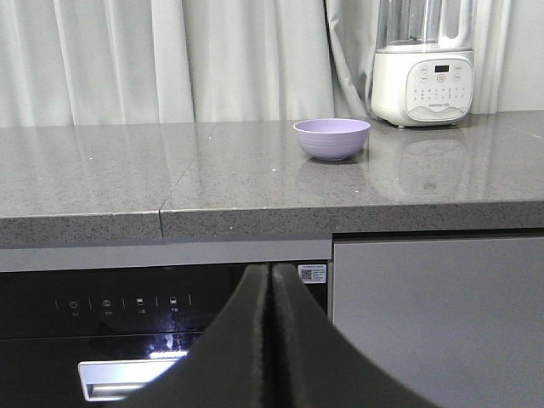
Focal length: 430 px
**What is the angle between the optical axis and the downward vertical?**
roughly 69°

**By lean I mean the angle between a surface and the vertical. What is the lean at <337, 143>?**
roughly 24°

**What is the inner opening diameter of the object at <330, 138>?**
roughly 13 cm

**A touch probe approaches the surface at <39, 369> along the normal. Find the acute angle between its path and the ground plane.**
roughly 1°

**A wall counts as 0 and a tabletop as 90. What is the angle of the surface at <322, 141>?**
roughly 23°

